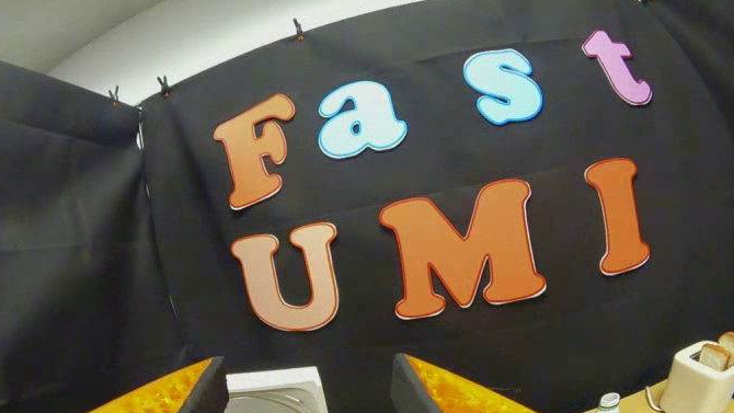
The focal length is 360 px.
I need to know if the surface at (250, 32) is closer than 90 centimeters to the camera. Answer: No
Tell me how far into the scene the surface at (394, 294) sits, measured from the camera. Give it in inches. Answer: 31.6 inches
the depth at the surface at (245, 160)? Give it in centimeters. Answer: 96.6 centimeters
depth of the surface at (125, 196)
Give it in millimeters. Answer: 936 millimeters
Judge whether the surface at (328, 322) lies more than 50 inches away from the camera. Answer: No
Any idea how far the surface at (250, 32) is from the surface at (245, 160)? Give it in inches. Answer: 27.3 inches
